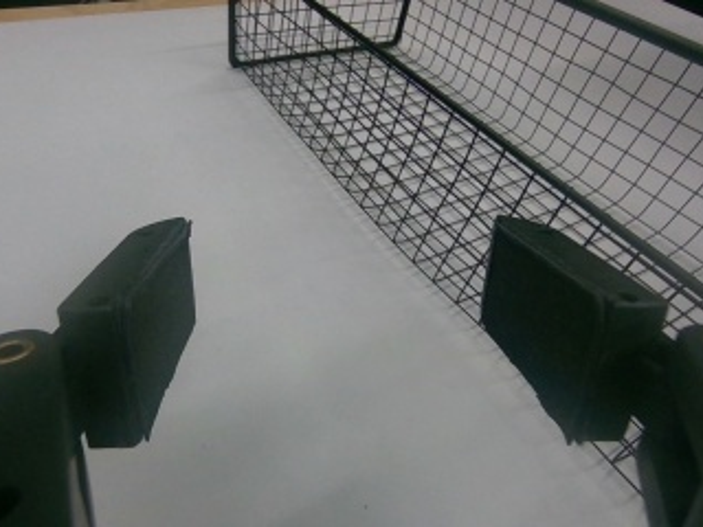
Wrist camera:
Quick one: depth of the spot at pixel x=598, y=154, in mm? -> 338 mm
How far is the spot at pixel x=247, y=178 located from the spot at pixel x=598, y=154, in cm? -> 24.1 cm
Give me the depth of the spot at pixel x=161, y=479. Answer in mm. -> 142 mm
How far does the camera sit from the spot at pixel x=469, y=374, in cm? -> 19.3 cm
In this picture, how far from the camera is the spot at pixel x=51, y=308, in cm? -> 17.5 cm
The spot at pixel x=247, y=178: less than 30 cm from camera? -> yes
